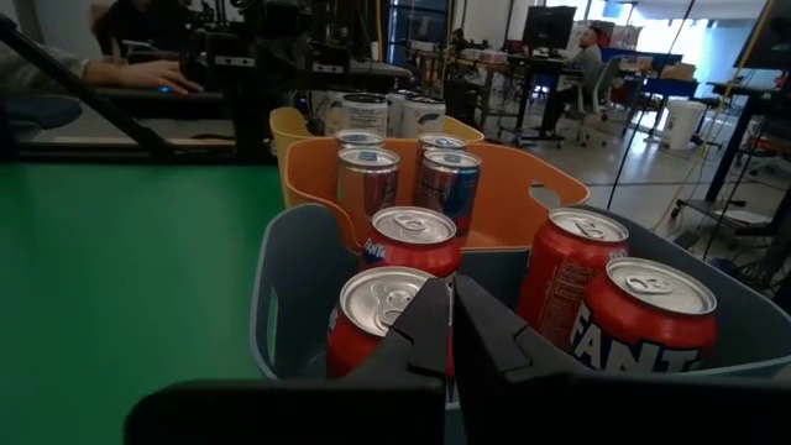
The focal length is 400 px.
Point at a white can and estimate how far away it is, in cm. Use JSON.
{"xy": [424, 109], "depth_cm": 51.2}
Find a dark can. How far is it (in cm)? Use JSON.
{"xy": [451, 166], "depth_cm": 35.1}
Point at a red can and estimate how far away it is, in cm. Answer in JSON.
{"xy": [644, 331], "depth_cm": 19.8}
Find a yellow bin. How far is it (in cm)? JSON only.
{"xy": [287, 121], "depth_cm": 57.7}
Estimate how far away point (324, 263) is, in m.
0.299
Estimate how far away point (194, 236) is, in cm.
44.4
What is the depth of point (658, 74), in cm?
471.6
